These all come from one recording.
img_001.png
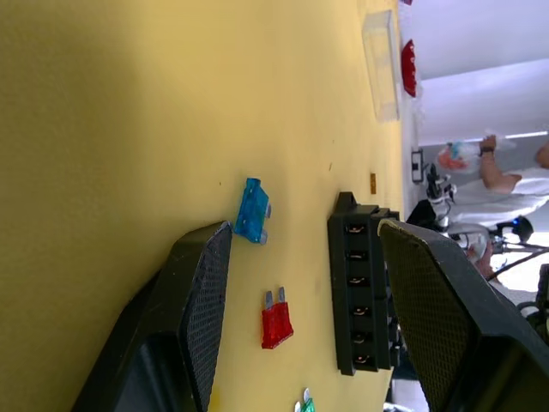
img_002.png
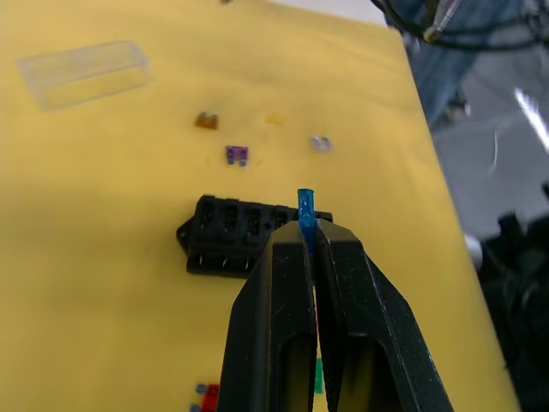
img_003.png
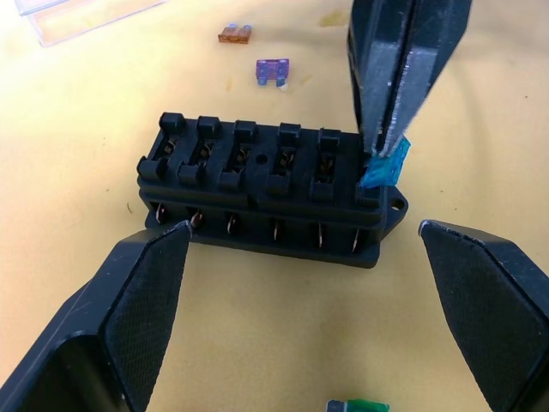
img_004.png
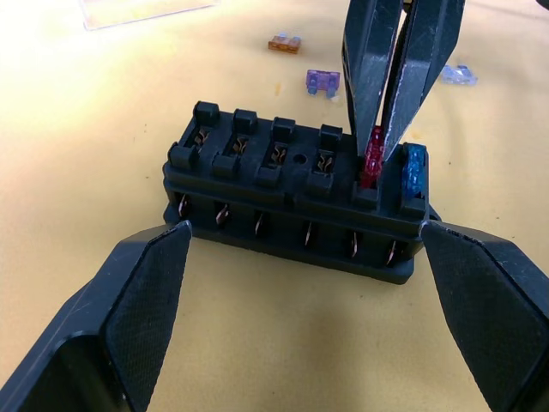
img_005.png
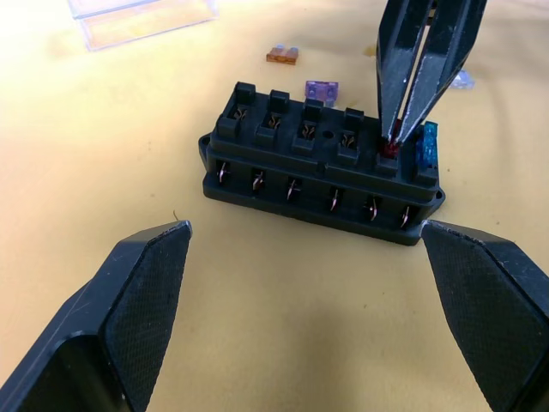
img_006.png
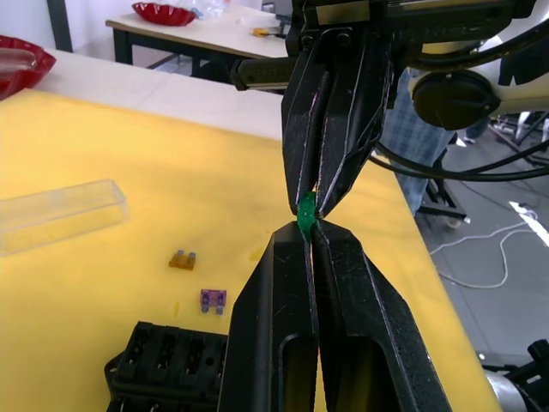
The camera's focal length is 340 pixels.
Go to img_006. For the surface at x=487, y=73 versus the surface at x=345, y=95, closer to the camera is the surface at x=345, y=95.
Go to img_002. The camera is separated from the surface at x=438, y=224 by 29.0 centimeters.
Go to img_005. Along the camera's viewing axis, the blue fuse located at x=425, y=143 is 13.3 centimeters out.
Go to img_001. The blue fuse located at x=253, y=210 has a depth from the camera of 11.2 centimeters.
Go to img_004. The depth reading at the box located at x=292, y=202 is 11.9 centimeters.
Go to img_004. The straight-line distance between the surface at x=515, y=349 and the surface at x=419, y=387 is 5.3 centimeters.
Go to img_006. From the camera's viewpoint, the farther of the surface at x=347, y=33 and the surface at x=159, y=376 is the surface at x=159, y=376.
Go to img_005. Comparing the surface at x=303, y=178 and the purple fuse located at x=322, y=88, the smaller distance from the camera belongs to the surface at x=303, y=178.
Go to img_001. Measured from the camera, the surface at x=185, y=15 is 9.0 centimeters away.
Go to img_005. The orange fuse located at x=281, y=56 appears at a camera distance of 21.0 centimeters.
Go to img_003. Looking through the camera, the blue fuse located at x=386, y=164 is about 10.8 centimeters away.
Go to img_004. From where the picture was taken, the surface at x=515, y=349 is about 6.1 centimeters away.
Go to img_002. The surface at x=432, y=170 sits 32.8 centimeters from the camera.
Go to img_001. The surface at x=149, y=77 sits 7.9 centimeters from the camera.
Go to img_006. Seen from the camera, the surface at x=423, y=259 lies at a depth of 33.3 centimeters.
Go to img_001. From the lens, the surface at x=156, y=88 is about 8.1 centimeters away.
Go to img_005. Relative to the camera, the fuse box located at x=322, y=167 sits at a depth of 13.4 centimeters.
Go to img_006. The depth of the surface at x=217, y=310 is 24.4 centimeters.
